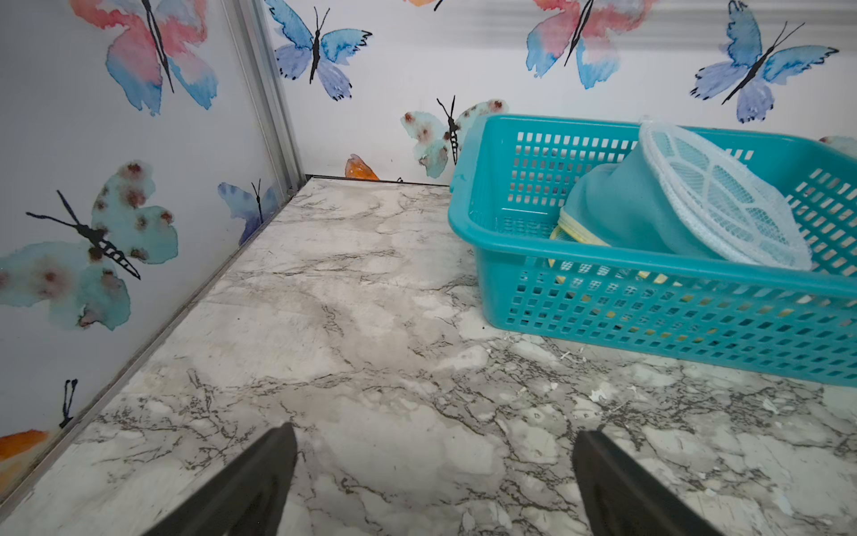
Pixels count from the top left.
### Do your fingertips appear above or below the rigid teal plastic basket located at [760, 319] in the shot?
below

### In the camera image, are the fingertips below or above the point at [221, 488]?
above

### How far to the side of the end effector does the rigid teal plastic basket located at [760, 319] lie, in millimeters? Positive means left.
-194

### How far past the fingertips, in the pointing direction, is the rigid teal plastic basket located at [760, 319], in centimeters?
8.5

